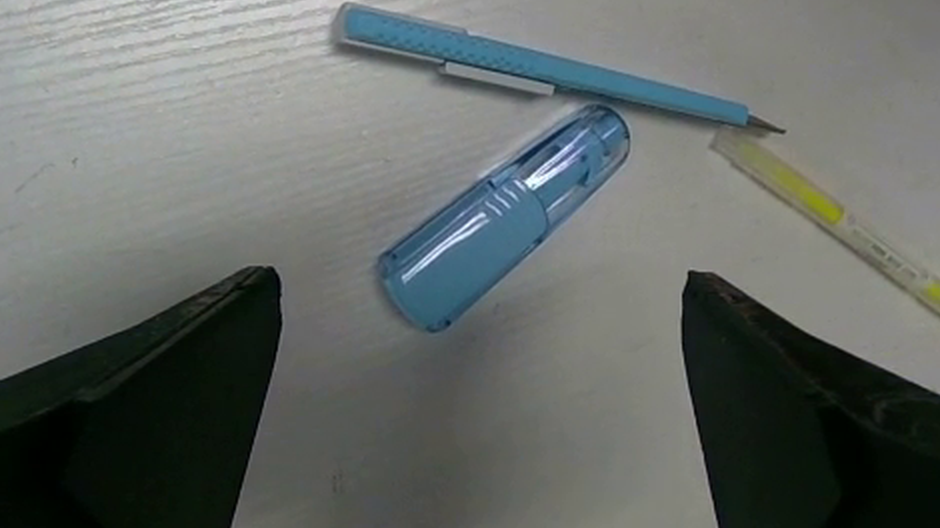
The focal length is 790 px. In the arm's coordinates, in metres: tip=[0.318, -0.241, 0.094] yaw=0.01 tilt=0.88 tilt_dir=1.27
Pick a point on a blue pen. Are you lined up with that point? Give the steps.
Blue pen: at (473, 57)
Spot straight below the gripper: (396, 243)
Offset right in the picture ≈ 0.020 m
Offset up in the picture ≈ 0.051 m
Picture right, in the arm's axes = (cos(yaw), sin(yaw)) = (cos(0.01), sin(0.01)) = (1.000, 0.010)
Picture up, in the arm's axes = (-sin(yaw), cos(yaw)) = (-0.010, 1.000)
Move = offset right × picture right + offset up × picture up = 0.020 × (1.000, 0.010) + 0.051 × (-0.010, 1.000) = (0.019, 0.051) m
Target = tip + move = (0.318, -0.241) + (0.019, 0.051) = (0.337, -0.190) m
Distance to move = √(0.019² + 0.051²) = 0.054 m
Lined up (within 0.02 m)? 0.054 ≥ 0.02, so no
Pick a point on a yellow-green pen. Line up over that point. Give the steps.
Yellow-green pen: at (753, 161)
Spot straight below the gripper: (396, 243)
Offset right in the picture ≈ 0.121 m
Offset up in the picture ≈ 0.023 m
Picture right, in the arm's axes = (cos(yaw), sin(yaw)) = (cos(0.01), sin(0.01)) = (1.000, 0.010)
Picture up, in the arm's axes = (-sin(yaw), cos(yaw)) = (-0.010, 1.000)
Move = offset right × picture right + offset up × picture up = 0.121 × (1.000, 0.010) + 0.023 × (-0.010, 1.000) = (0.121, 0.024) m
Target = tip + move = (0.318, -0.241) + (0.121, 0.024) = (0.439, -0.217) m
Distance to move = √(0.121² + 0.024²) = 0.123 m
Lined up to begin with (within 0.02 m)? 0.123 ≥ 0.02, so no
